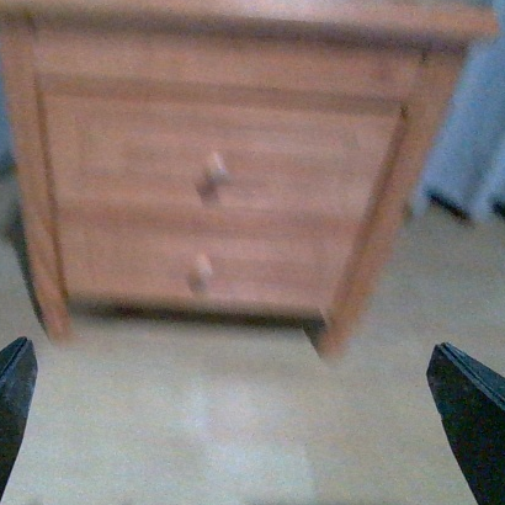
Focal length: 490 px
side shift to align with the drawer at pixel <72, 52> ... left: 11.5 cm
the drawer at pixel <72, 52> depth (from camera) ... 46.2 cm
